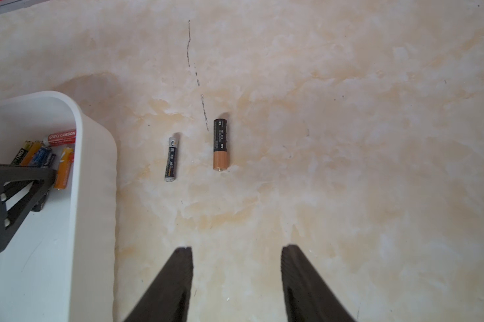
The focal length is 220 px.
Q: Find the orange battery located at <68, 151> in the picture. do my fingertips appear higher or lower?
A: Lower.
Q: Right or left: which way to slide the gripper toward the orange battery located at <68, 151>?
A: Left.
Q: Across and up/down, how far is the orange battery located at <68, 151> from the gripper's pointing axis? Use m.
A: Left: 0.189 metres, then down: 0.036 metres.
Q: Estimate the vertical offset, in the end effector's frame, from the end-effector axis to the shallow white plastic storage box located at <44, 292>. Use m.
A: Down: 0.133 metres.
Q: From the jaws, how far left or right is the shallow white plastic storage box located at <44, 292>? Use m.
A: Left: 0.186 metres.
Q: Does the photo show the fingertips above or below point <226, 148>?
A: Below.
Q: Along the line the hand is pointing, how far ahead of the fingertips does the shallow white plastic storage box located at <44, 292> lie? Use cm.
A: 6.6 centimetres.
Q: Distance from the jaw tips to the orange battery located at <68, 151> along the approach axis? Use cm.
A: 15.3 centimetres.
